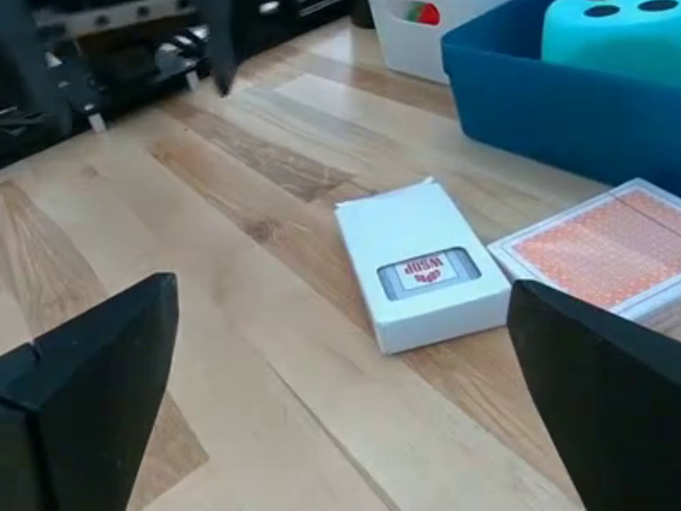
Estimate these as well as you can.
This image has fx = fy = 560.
Side offset from my fingertips to the cyan die located at (x=633, y=28)? Roughly is fine. -> 16 centimeters to the right
What's the vertical misalignment between the gripper heading and the cyan die located at (x=633, y=28), seen in the wrist cam? Roughly is fine. -> 4 centimeters up
Along the direction of approach, how far does the blue tray located at (x=614, y=126) lie ahead of the tips? Roughly is fine. -> ~18 centimeters
Is the blue tray located at (x=614, y=126) located at the right of the gripper, in this picture? Reply YES or NO. -> YES
Is it a move to the right to line the TCP up with the white card pack located at (x=435, y=286)? Reply YES or NO. -> YES
